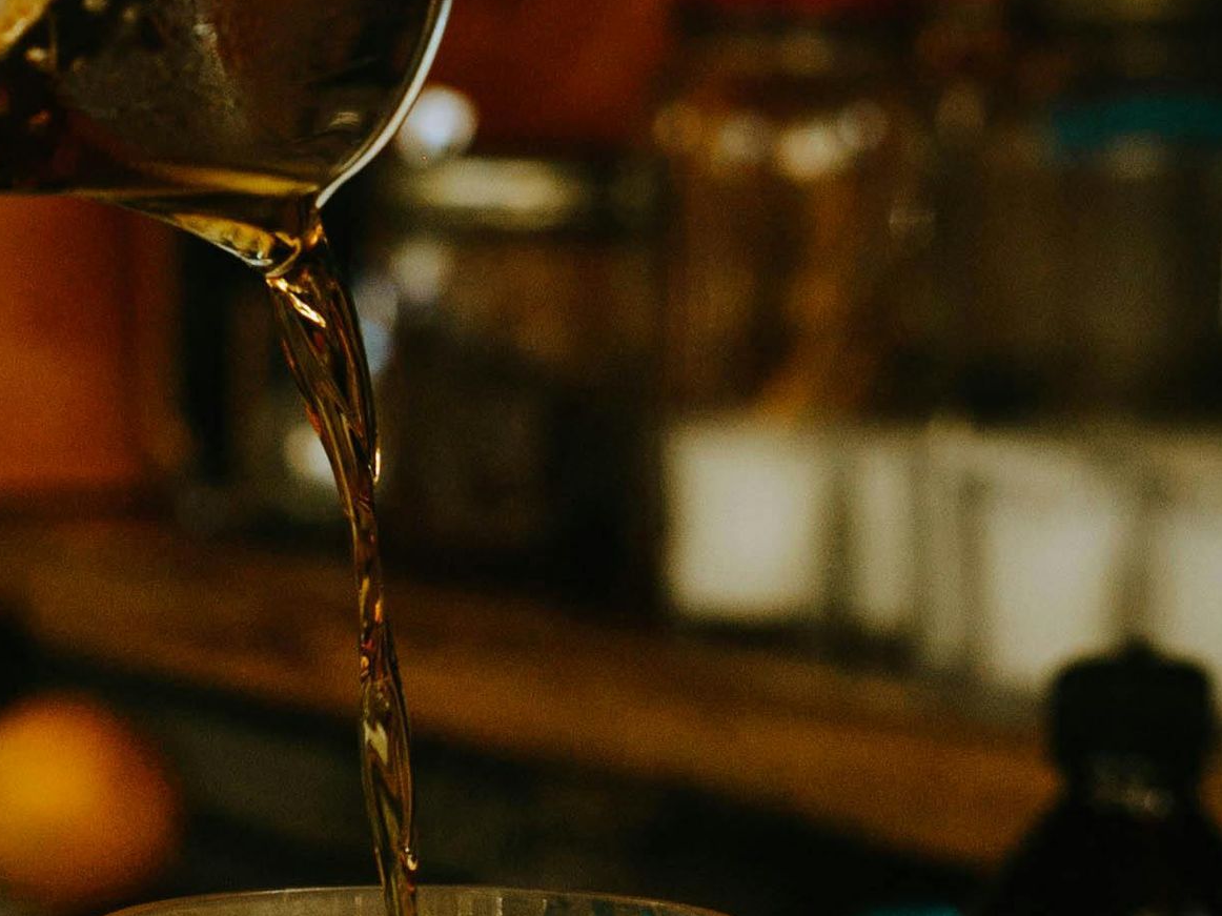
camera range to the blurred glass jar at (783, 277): 1.43 m
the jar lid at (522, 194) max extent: 0.07 m
